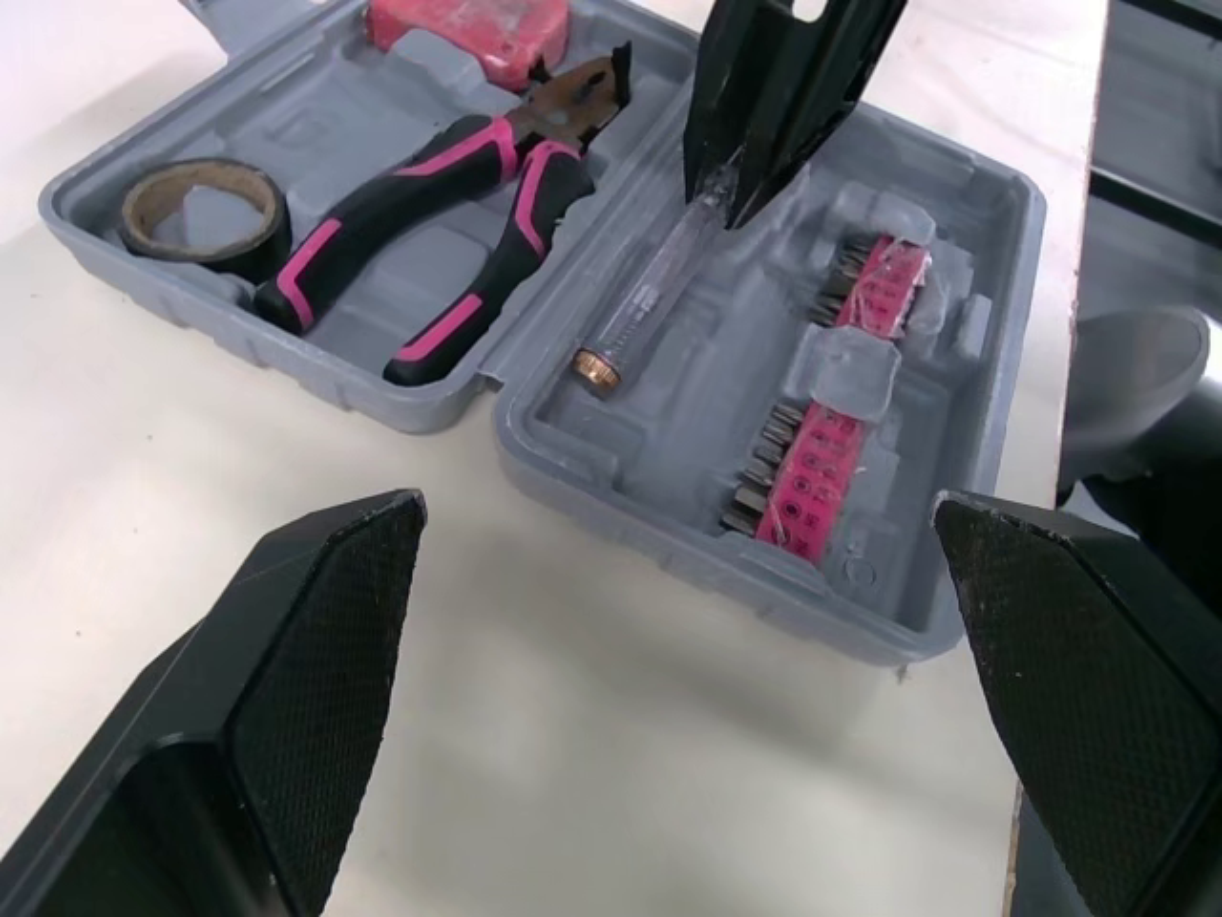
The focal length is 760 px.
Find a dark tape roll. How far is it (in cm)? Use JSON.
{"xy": [159, 191], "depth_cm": 20.5}
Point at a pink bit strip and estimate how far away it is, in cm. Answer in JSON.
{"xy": [413, 352], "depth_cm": 18.3}
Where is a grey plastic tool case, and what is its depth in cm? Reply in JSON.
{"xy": [312, 106], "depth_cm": 23.9}
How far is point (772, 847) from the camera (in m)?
0.154
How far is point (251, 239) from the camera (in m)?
0.197
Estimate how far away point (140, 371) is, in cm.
18.5
